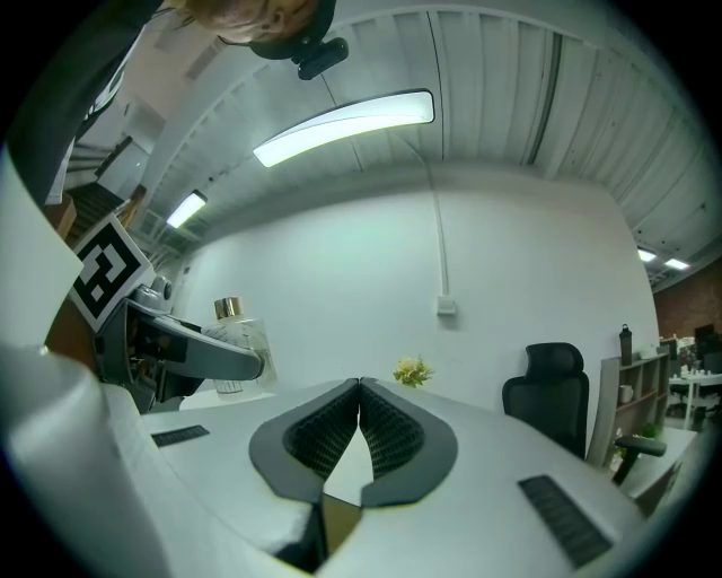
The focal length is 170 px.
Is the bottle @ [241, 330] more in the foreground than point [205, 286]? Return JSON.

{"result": true}

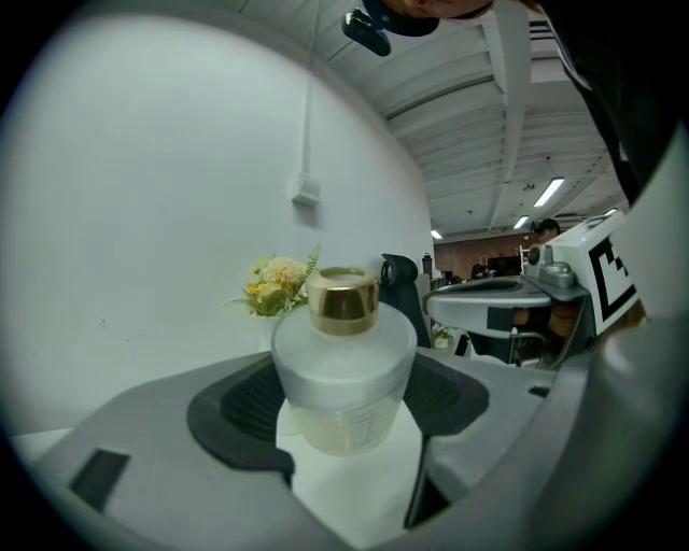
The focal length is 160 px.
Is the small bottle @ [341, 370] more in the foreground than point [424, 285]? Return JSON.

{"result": true}

